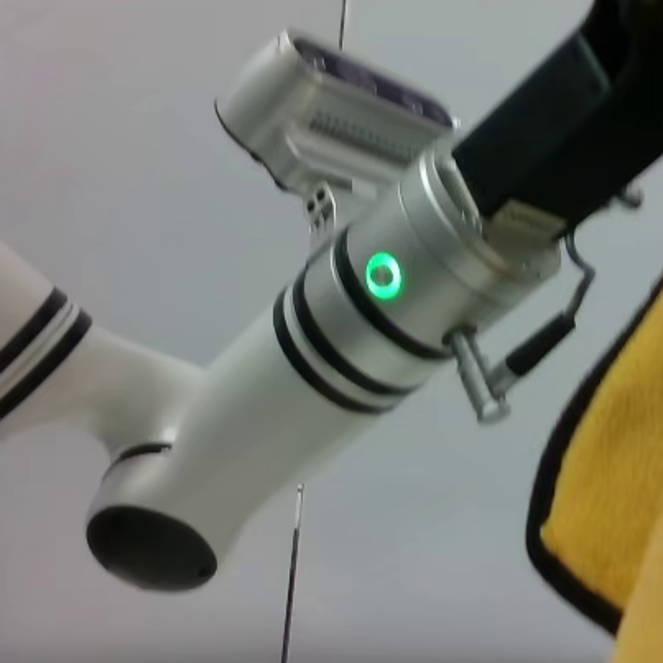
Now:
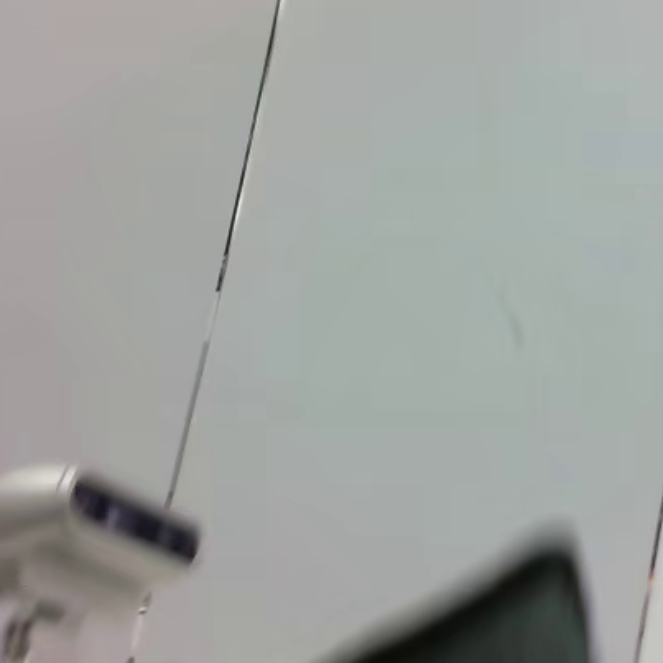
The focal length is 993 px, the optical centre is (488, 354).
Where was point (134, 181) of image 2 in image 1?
[238, 10]
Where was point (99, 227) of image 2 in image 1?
[212, 62]
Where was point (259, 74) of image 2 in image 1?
out of view
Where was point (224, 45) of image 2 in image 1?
out of view
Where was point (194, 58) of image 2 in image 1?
out of view
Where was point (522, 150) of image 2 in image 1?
out of view
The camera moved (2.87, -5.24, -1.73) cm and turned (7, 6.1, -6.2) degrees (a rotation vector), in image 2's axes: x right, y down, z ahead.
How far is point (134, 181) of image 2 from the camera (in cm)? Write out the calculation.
Match in image 1: (238, 10)
Lens distortion: small
Without the rotation = (238, 10) rotated by (-7, -6.1, 6.2) degrees = (166, 102)
Parallax in y = 102 − 181 = -79 px
Pixels from centre = 102 − 354 = -252 px
Depth = (focal length × move down − pixels from centre × move ahead) / parallax = (993 × (-5.24) − (-252) × (-1.73)) / (-79) = (-5203.32 − 435.96) / (-79) = -5639.28 / (-79) = 71.4 cm
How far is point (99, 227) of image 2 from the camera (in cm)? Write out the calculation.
Match in image 1: (212, 62)
Lens distortion: small
Without the rotation = (212, 62) rotated by (-7, -6.1, 6.2) degrees = (132, 149)
Parallax in y = 149 − 227 = -78 px
Pixels from centre = 149 − 354 = -205 px
Depth = (focal length × move down − pixels from centre × move ahead) / parallax = (993 × (-5.24) − (-205) × (-1.73)) / (-78) = (-5203.32 − 354.65) / (-78) = -5557.97 / (-78) = 71.3 cm
